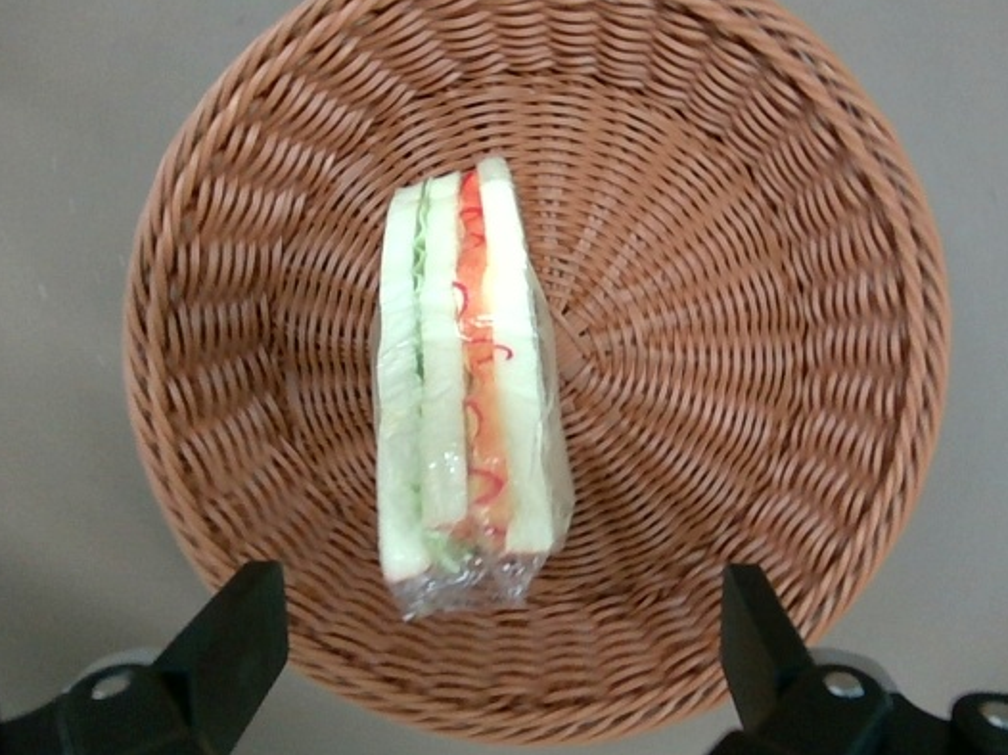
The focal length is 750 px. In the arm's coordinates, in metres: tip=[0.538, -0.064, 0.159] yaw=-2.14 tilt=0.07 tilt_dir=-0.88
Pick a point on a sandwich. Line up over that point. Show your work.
Sandwich: at (464, 386)
Going straight down, the gripper lands at: (515, 522)
Offset right in the image ≈ -0.015 m
Offset up in the image ≈ 0.033 m
Image right, in the arm's axes = (cos(yaw), sin(yaw)) = (cos(-2.14), sin(-2.14)) = (-0.539, -0.842)
Image up, in the arm's axes = (-sin(yaw), cos(yaw)) = (0.842, -0.539)
Move = offset right × image right + offset up × image up = -0.015 × (-0.539, -0.842) + 0.033 × (0.842, -0.539) = (0.036, -0.005) m
New position = tip + move = (0.538, -0.064) + (0.036, -0.005) = (0.574, -0.069) m
Distance to move = √(0.036² + (-0.005)²) = 0.036 m
Already lined up (within 0.02 m)? 0.036 ≥ 0.02, so no
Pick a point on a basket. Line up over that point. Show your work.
Basket: at (752, 347)
Going straight down, the gripper lands at: (515, 522)
Offset right in the image ≈ 0.094 m
Offset up in the image ≈ 0.034 m
Image right, in the arm's axes = (cos(yaw), sin(yaw)) = (cos(-2.14), sin(-2.14)) = (-0.539, -0.842)
Image up, in the arm's axes = (-sin(yaw), cos(yaw)) = (0.842, -0.539)
Move = offset right × image right + offset up × image up = 0.094 × (-0.539, -0.842) + 0.034 × (0.842, -0.539) = (-0.022, -0.097) m
New position = tip + move = (0.538, -0.064) + (-0.022, -0.097) = (0.516, -0.161) m
Distance to move = √((-0.022)² + (-0.097)²) = 0.099 m
Already lined up (within 0.02 m)? 0.099 ≥ 0.02, so no
